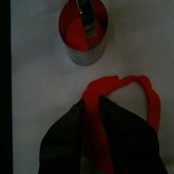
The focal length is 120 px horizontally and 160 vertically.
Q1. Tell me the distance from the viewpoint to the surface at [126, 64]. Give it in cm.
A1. Close to 15.8 cm.

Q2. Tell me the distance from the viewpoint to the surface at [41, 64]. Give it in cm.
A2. Close to 17.3 cm.

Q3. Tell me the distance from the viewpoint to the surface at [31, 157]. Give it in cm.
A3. Close to 15.0 cm.

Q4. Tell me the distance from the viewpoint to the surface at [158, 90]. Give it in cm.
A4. Close to 14.7 cm.

